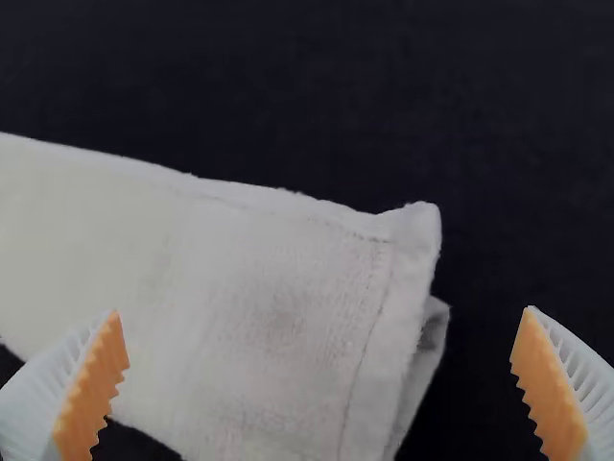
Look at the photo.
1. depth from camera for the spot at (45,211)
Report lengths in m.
Roughly 0.25m
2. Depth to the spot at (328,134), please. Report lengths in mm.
Roughly 216mm
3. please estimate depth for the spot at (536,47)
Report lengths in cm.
Roughly 20cm
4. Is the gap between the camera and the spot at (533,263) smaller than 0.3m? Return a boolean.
True
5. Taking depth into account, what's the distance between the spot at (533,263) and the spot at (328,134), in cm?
Roughly 10cm
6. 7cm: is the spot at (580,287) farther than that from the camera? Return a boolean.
True
